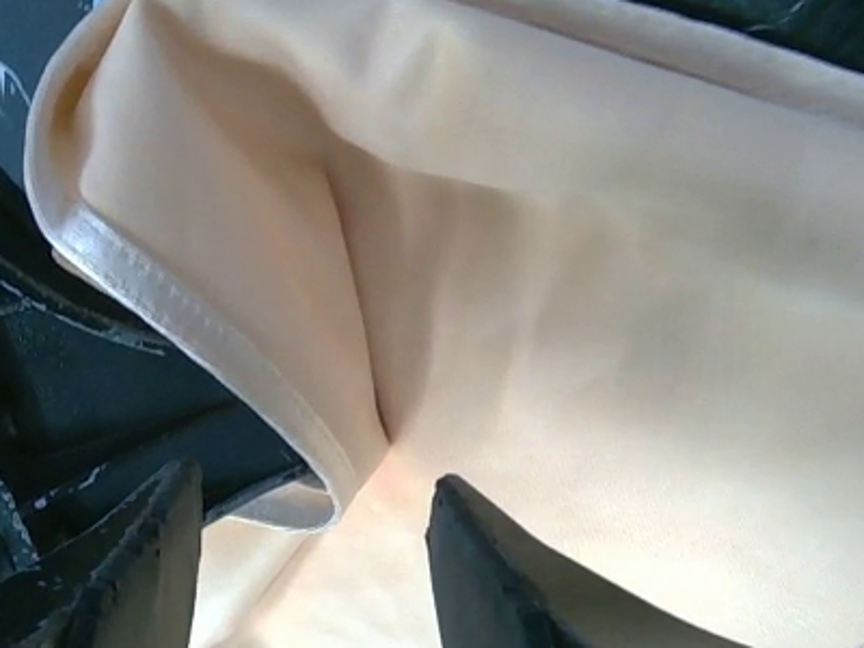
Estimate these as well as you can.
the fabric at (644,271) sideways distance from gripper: right: 6.2 cm
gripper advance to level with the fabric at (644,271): 3.2 cm
